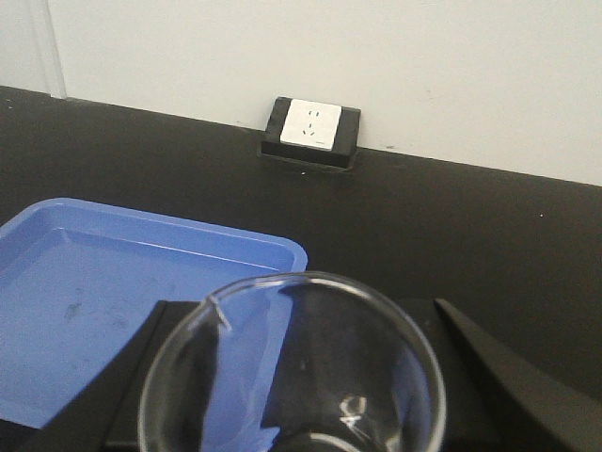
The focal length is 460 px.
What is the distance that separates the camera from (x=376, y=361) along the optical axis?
0.103 metres

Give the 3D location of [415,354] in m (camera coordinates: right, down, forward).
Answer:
(0.023, 0.029, 0.094)

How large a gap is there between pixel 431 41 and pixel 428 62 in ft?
0.099

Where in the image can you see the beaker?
(293, 279)

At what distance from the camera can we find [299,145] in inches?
29.18

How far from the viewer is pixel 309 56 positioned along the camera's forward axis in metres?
0.754

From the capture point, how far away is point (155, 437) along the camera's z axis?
0.077 m

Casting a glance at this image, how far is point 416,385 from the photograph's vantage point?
0.091m

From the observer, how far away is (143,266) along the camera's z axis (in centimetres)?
50.8

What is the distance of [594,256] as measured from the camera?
585mm

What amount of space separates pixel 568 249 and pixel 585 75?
0.867 feet

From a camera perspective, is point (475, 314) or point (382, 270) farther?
point (382, 270)

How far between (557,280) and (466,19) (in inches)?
15.12

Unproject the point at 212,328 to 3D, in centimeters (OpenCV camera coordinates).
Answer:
(-1.9, 2.6, 10.2)

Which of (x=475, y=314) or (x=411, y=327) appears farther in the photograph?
(x=475, y=314)

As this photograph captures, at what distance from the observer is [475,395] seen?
0.285 ft

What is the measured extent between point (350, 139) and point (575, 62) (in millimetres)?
335

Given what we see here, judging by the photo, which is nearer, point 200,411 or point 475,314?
point 200,411
